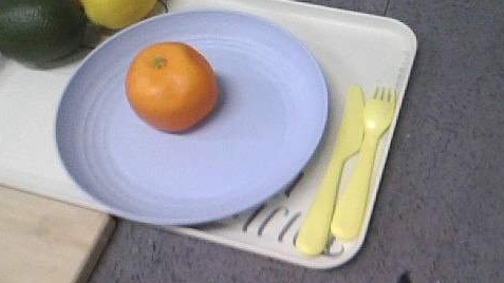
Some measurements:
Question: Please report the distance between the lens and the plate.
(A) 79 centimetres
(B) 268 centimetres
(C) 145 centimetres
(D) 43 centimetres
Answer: D

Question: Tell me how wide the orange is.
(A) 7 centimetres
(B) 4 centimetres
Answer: A

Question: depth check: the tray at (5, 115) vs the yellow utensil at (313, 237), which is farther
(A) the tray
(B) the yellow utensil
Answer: A

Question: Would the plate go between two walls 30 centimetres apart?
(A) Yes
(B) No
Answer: A

